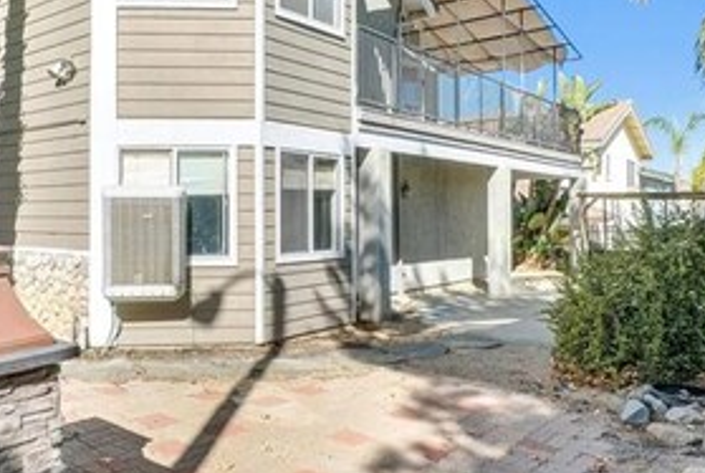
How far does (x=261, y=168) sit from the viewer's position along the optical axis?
318 inches

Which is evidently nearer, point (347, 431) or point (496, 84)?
point (347, 431)

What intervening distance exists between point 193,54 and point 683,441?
6.12 meters

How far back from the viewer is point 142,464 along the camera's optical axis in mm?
4503

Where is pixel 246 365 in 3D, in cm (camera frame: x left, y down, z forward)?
(120, 138, 737)

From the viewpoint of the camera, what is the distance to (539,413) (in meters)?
6.01

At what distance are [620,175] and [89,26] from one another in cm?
3142

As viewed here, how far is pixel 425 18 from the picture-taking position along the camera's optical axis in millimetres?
15674

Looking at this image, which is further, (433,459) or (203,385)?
(203,385)

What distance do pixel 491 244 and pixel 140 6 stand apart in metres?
8.98

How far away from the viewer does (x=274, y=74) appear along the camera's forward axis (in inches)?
326

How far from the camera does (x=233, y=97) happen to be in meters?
7.97

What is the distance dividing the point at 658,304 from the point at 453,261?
9.15m

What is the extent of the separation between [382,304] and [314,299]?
4.88 ft

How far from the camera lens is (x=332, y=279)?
30.7ft

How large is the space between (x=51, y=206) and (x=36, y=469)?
240 inches

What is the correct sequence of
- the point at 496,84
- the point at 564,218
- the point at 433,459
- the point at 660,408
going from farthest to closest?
the point at 564,218
the point at 496,84
the point at 660,408
the point at 433,459

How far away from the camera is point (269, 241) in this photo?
27.2ft

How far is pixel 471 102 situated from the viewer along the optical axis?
13156 mm

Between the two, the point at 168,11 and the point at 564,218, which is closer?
the point at 168,11

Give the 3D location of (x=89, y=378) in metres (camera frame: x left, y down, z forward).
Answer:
(2.66, 1.41, 6.61)

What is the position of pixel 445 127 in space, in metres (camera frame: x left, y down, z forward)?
(-1.52, -1.91, 12.13)

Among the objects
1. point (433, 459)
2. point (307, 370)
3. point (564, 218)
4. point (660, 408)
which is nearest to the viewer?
point (433, 459)
